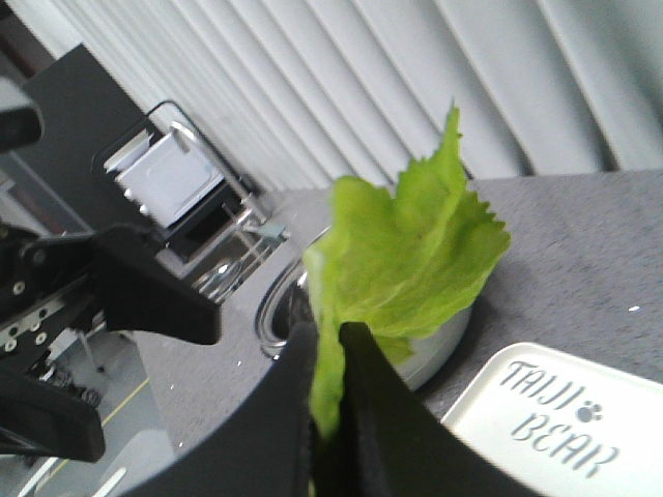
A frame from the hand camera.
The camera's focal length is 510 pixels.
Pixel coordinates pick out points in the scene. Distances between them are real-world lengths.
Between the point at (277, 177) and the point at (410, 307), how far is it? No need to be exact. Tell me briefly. It's about 1490 millimetres.
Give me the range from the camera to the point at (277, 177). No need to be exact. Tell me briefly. 1612 millimetres, roughly.
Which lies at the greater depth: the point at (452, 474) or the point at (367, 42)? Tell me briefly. My answer is the point at (367, 42).
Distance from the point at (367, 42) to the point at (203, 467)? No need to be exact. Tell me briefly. ~801 millimetres
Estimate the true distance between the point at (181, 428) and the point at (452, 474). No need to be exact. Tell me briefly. Approximately 857 millimetres.
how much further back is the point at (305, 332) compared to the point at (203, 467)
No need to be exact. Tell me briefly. Roughly 45 millimetres.
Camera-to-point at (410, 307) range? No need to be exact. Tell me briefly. I'd say 148 millimetres.
